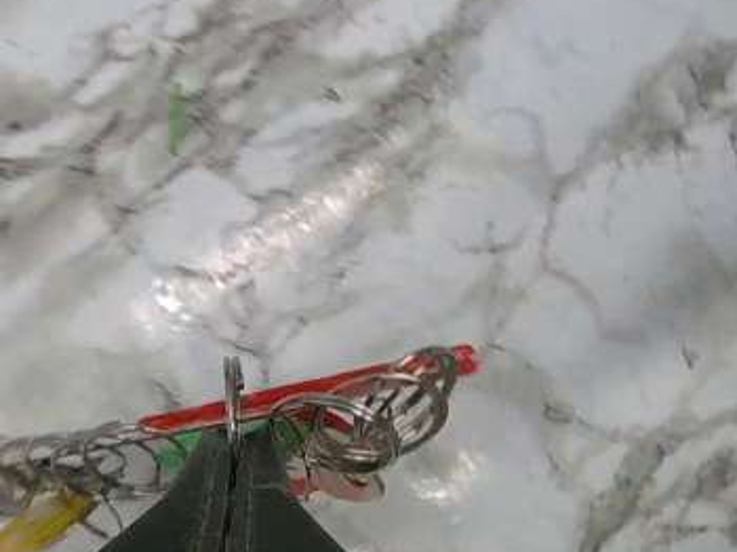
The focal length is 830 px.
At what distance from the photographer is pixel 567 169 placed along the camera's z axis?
14.05 inches

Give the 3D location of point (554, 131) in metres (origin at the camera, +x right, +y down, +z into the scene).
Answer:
(0.076, -0.059, 0.359)

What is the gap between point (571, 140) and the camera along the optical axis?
361mm

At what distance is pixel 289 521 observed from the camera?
0.10 meters

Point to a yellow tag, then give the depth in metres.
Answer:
(34, 529), 0.249 metres

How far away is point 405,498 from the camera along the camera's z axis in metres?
0.30

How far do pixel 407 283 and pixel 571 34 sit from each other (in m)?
0.14

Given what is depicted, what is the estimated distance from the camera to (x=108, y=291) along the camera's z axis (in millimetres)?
277

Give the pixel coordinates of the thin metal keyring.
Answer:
[232, 386]

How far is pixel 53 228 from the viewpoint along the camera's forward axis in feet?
0.90

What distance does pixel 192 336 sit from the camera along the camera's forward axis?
0.28 m

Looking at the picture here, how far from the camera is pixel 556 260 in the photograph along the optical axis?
34.5 cm

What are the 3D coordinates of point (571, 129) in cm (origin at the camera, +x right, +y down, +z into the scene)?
(8.4, -6.0, 36.2)

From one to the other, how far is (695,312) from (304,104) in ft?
0.61

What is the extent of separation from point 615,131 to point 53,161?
23.2 cm

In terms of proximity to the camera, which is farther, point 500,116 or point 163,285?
point 500,116

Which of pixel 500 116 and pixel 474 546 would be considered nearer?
pixel 474 546

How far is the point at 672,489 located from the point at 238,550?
0.29 m

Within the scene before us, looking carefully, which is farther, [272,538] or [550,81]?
[550,81]

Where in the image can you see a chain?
[17,462]
